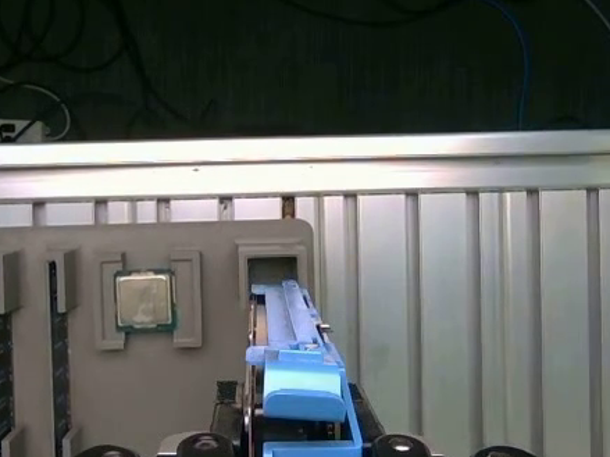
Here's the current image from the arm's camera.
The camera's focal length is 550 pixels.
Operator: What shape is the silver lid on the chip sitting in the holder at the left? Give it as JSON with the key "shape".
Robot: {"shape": "roughly square"}
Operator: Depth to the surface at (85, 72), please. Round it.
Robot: 45 in
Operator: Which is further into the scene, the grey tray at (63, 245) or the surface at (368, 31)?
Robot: The surface at (368, 31)
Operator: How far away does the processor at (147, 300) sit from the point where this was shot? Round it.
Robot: 13 in
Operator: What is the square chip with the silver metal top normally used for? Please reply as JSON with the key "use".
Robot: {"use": "carrying out a computer's instructions and calculations"}
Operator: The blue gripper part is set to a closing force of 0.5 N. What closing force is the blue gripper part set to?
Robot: The blue gripper part is set to a closing force of 0.5 N.
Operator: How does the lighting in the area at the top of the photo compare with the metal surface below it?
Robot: The top of the photo is very dark, while the metal surface below is much more brightly lit.
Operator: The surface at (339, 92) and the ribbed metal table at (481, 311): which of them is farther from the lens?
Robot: The surface at (339, 92)
